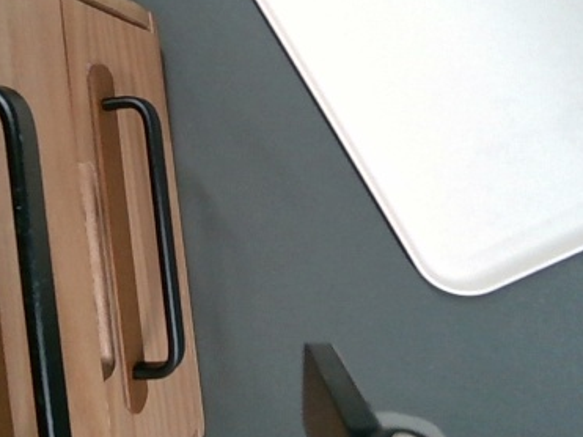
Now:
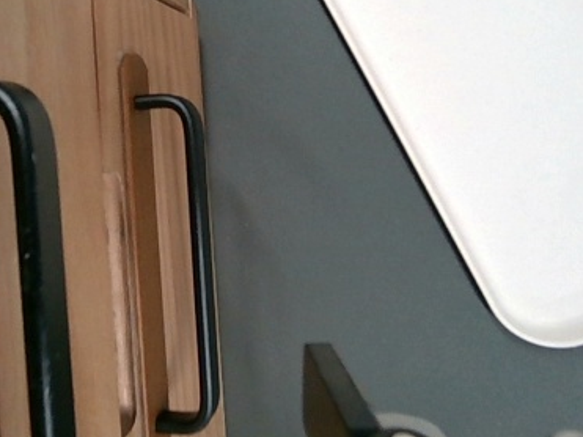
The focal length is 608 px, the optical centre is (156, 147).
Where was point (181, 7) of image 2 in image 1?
[142, 23]
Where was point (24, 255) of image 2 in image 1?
[17, 210]
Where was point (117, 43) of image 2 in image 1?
[85, 56]
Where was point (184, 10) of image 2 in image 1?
[145, 26]
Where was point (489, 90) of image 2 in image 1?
[404, 82]
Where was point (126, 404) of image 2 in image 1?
[107, 356]
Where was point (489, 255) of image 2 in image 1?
[413, 222]
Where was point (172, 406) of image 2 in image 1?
[147, 358]
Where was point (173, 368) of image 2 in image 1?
[147, 328]
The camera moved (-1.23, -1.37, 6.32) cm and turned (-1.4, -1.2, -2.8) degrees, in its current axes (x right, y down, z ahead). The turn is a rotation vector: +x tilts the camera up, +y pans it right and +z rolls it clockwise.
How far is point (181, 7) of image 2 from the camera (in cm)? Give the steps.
Match in image 1: (142, 23)
Lens distortion: small
With the camera's turn undone = (142, 23) rotated by (1.4, 1.2, 2.8) degrees = (161, 7)
Disparity in x = 161 - 181 = -20 px
Pixels from centre = 161 - 156 = 5 px
Depth = (focal length × move right - pixels from centre × move ahead) / disparity = (608 × (-1.23) - 5 × 6.32) / (-20) = (-747.84 - 31.6) / (-20) = -779.44 / (-20) = 39.0 cm
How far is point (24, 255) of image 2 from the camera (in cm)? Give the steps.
Match in image 1: (17, 210)
Lens distortion: small
With the camera's turn undone = (17, 210) rotated by (1.4, 1.2, 2.8) degrees = (28, 188)
Disparity in y = 188 - 255 = -67 px
Pixels from centre = 188 - 147 = 41 px
Depth = (focal length × move down - pixels from centre × move ahead) / disparity = (608 × (-1.37) - 41 × 6.32) / (-67) = (-832.96 - 259.12) / (-67) = -1092.08 / (-67) = 16.3 cm
